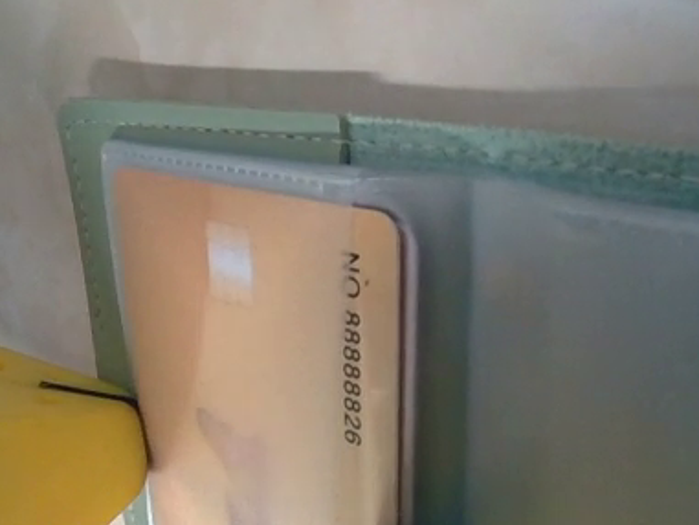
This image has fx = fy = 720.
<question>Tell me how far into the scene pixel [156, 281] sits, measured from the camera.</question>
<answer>11.0cm</answer>
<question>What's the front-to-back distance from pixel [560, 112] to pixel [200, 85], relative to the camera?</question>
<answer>3.5cm</answer>
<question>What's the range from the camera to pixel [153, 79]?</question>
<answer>11.7cm</answer>
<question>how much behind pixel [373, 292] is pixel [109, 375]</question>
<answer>5.1cm</answer>
